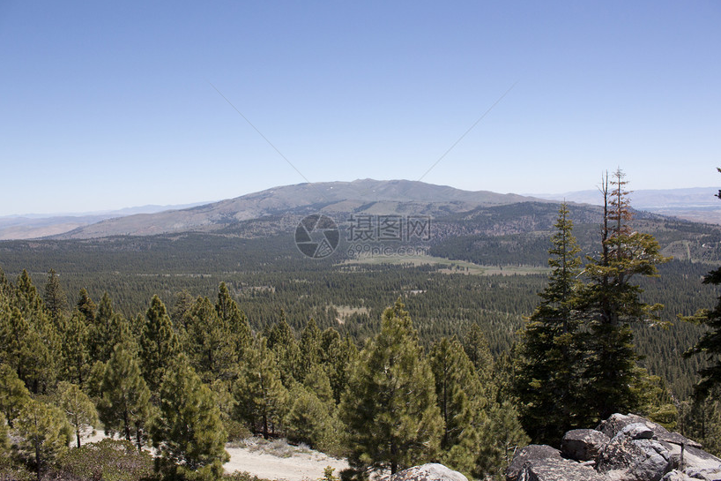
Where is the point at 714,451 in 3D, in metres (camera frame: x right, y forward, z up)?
(38.87, 40.68, -23.17)

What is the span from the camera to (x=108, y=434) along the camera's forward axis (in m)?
25.3

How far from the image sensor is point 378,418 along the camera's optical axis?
14.6m

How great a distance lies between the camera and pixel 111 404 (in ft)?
77.4

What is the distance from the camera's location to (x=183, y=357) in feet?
85.7

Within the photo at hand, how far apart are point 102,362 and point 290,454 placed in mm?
18433

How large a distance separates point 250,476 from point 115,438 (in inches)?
628

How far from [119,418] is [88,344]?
13715mm

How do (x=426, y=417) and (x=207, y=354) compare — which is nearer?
(x=426, y=417)

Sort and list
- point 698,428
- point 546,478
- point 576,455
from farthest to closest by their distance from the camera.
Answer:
point 698,428 > point 576,455 > point 546,478

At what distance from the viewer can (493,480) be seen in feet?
60.9

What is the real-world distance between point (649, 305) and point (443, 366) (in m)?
9.95

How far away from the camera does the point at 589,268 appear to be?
16.3 meters

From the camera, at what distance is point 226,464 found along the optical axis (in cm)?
2408

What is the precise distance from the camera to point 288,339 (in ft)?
158

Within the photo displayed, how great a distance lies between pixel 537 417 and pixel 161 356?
26.9m

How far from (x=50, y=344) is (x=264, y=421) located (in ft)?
63.3

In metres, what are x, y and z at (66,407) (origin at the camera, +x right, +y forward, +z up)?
(-16.81, 21.48, -9.56)

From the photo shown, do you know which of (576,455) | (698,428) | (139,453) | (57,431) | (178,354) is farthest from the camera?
(698,428)

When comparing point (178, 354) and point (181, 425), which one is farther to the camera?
point (178, 354)

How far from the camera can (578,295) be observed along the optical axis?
58.5 feet

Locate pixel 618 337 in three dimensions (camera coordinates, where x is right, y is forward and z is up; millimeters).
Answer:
(11266, 16168, -4250)
